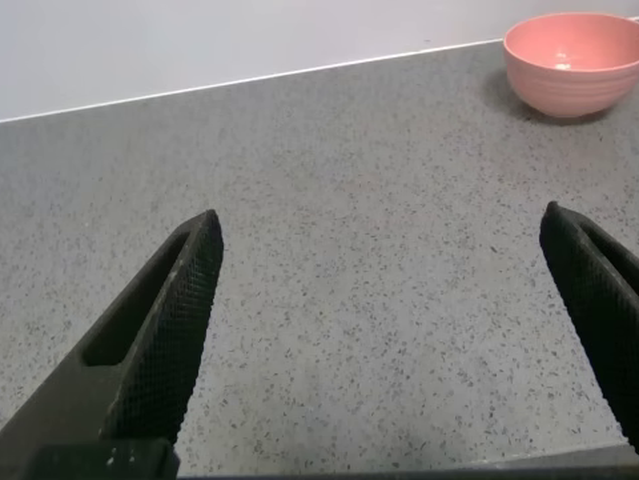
As for the spot at (125, 236) and the spot at (121, 338), the farther away is the spot at (125, 236).
The range offset of the spot at (8, 208) beyond the spot at (443, 431) is 9.7 inches.
From where the picture was taken, the spot at (57, 324) is about 14.2 inches away.
Looking through the camera, the spot at (294, 172) is about 17.9 inches away.
